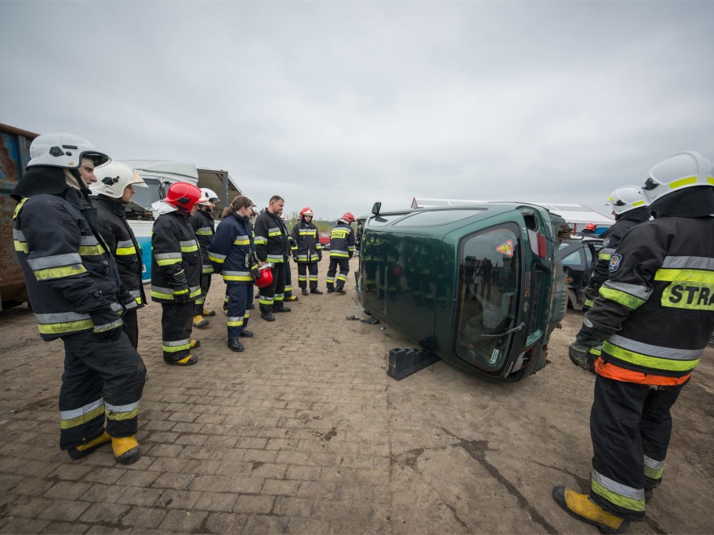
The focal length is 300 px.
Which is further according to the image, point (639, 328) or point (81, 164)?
point (81, 164)

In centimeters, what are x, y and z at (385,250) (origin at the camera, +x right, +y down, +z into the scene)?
(41, -24, 419)

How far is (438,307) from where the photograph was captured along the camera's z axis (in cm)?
313

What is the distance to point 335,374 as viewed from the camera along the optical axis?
11.4 ft

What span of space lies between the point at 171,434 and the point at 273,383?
39.7 inches

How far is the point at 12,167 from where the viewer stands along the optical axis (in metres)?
4.52

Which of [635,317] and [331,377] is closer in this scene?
[635,317]

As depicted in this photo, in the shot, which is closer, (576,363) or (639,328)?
(639,328)

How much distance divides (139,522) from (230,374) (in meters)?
1.73

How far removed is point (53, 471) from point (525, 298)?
3746 mm

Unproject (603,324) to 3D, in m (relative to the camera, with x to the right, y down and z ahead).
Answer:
(1.42, 0.33, 1.66)

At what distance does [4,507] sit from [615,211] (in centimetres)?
665

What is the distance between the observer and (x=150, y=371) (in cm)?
342

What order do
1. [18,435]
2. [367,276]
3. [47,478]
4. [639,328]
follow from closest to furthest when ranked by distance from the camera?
[639,328] < [47,478] < [18,435] < [367,276]

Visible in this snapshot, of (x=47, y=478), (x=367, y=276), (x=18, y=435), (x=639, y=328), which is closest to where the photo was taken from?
(x=639, y=328)

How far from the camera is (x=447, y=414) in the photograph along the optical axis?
2750 mm

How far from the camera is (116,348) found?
2164 millimetres

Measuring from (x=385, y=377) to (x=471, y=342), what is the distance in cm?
108

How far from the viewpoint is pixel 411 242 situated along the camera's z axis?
11.9ft

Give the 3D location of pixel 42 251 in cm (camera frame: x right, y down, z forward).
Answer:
(-193, -10, 187)

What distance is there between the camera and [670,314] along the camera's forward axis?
5.27 ft

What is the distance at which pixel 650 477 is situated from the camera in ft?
6.18

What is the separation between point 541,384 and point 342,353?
2.45 m
